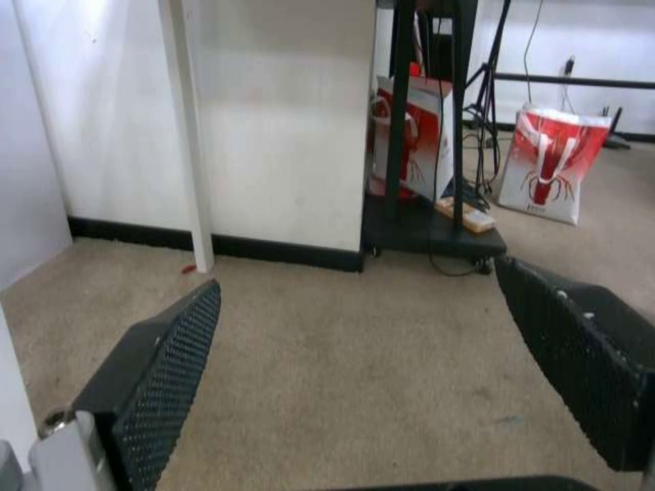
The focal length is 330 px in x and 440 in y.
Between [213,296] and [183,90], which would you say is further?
[183,90]

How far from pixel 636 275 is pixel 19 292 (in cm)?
176.3

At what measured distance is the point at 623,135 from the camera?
2.646 metres

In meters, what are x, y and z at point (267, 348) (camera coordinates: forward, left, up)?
(0.723, 0.131, -0.155)

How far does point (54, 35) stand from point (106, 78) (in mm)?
140

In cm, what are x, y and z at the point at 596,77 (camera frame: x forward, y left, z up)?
(256.0, -207.1, 102.1)

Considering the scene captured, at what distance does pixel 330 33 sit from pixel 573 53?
2.665 meters

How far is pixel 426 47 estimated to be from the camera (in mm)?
2550

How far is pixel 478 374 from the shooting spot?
69.5 cm

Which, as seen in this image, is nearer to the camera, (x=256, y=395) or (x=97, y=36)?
(x=256, y=395)

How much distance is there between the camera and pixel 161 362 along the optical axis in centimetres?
8.0

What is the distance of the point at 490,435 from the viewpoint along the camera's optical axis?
58.7 cm

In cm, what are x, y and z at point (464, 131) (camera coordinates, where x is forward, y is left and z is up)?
(272.4, -110.9, 74.4)

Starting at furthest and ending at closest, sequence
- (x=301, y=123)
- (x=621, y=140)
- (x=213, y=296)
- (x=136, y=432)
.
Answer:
(x=621, y=140) > (x=301, y=123) > (x=213, y=296) > (x=136, y=432)

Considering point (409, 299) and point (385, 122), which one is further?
point (385, 122)

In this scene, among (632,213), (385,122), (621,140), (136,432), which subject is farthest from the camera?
(621,140)

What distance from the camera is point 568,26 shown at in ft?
8.102

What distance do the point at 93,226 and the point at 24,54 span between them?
368 millimetres

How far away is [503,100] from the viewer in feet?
8.785

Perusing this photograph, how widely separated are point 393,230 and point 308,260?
265 mm

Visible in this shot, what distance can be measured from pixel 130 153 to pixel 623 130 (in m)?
3.416

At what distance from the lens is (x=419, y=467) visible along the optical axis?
0.535m

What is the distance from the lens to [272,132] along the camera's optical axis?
2.843ft
